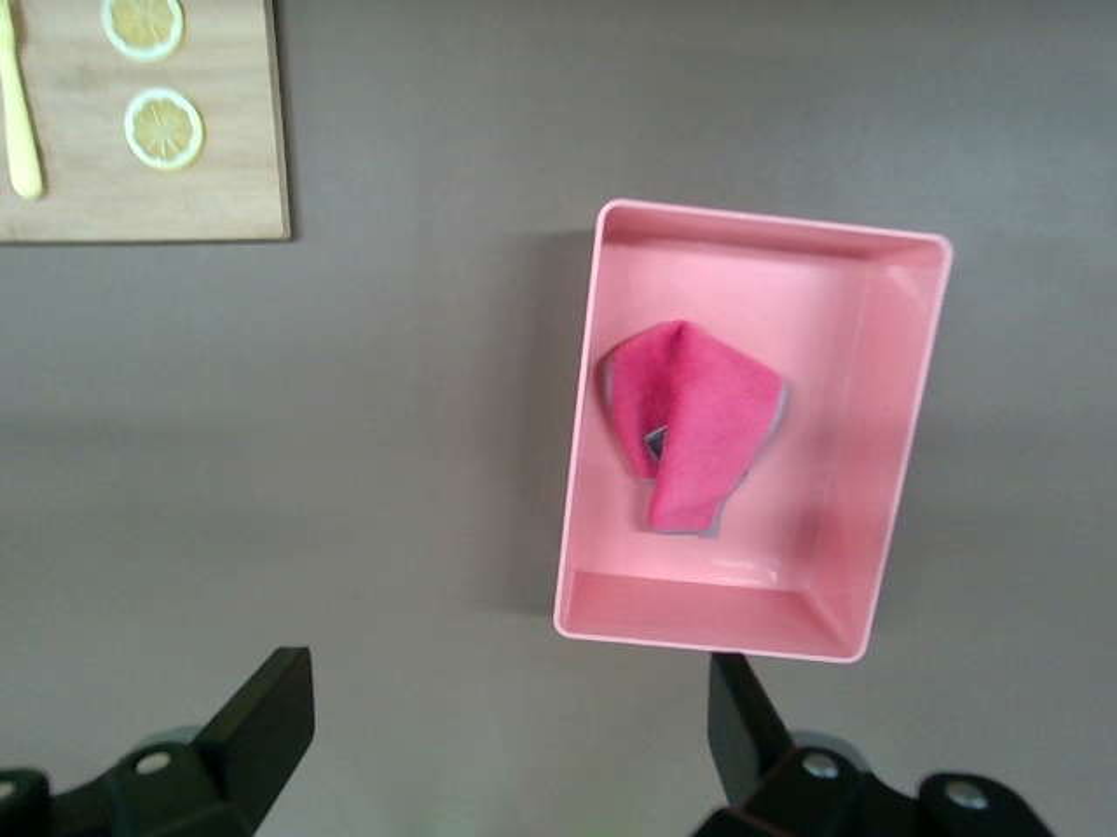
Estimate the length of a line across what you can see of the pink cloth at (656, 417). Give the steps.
Actual size ≈ 13.5 cm
Edges: (604, 388), (747, 468)
Size in pixels = √((747 - 604)² + (468 - 388)²) = 164 px
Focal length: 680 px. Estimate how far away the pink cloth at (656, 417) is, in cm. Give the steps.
Distance = focal length × actual size / size in pixels = 680 × 13.5 / 164 = 56.0 cm
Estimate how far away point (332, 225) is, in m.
0.548
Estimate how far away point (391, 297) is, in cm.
56.0
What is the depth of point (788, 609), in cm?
58.0
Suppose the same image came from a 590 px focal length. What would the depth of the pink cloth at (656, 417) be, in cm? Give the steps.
Distance = focal length × actual size / size in pixels = 590 × 13.5 / 164 = 48.6 cm
